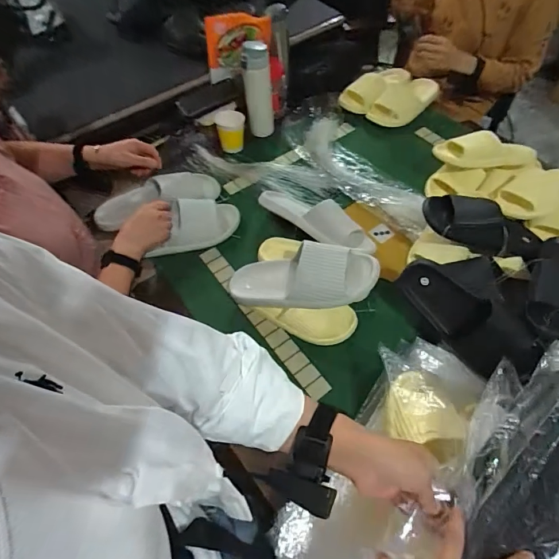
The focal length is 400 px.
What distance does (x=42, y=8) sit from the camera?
1.734 ft

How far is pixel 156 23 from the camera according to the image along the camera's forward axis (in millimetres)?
1078

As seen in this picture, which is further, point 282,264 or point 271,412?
point 282,264

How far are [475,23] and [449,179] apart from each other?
47.1 centimetres

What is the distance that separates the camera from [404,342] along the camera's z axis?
69.9 centimetres

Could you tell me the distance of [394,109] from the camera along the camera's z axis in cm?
101.4

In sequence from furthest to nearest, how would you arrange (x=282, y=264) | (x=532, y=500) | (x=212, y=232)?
(x=212, y=232) > (x=282, y=264) > (x=532, y=500)

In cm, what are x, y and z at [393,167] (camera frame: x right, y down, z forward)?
(29.5, -28.6, 101.4)

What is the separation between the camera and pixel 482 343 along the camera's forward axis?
2.060ft

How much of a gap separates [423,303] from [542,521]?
361 millimetres

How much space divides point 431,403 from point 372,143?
2.386ft

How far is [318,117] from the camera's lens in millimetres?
968

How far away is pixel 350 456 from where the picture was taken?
394 millimetres

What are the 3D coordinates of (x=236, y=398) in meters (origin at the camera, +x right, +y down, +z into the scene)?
(-0.039, 0.112, 0.388)

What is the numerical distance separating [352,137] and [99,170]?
0.602 meters

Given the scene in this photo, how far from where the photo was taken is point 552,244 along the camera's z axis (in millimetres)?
715

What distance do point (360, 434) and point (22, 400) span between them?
0.305m

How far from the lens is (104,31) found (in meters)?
1.102

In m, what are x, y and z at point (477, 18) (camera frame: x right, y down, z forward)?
(0.507, -0.666, 0.994)

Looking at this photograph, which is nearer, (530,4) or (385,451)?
(385,451)

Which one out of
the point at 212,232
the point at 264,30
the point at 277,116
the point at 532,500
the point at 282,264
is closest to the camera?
the point at 532,500

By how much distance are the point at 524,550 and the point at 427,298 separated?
37.6 cm

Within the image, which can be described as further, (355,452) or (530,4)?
(530,4)
